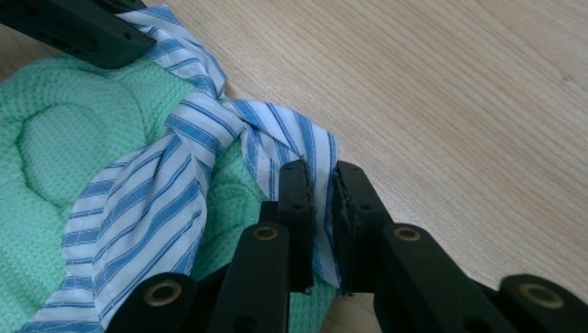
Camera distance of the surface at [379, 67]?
12.2 centimetres
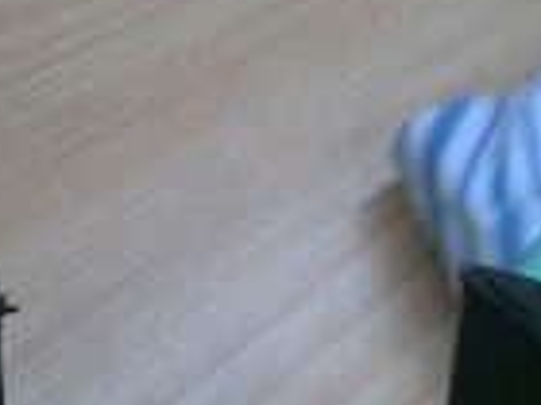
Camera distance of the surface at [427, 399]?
16.7 centimetres
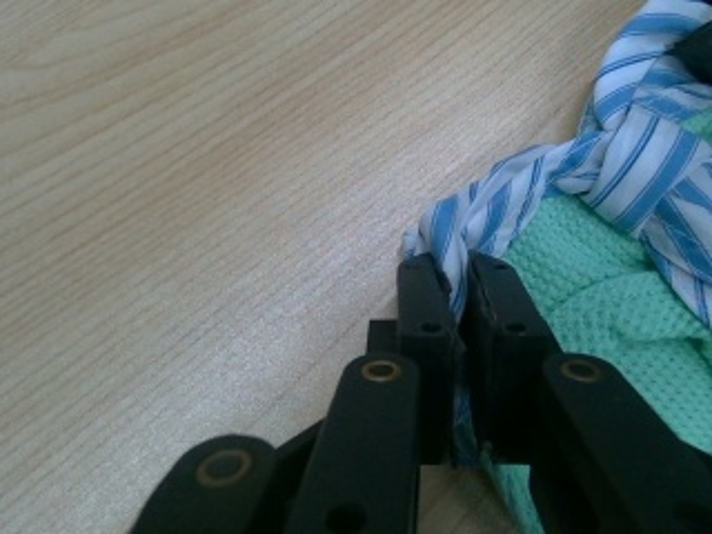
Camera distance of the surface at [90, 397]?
10.8 centimetres
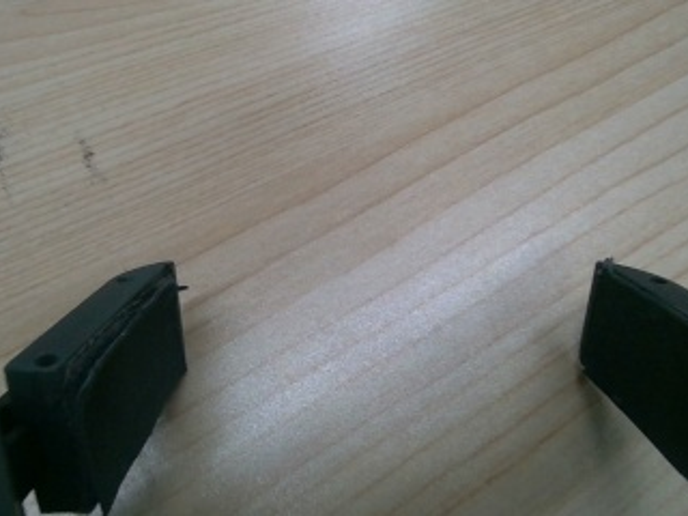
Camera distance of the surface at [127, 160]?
12.1 centimetres
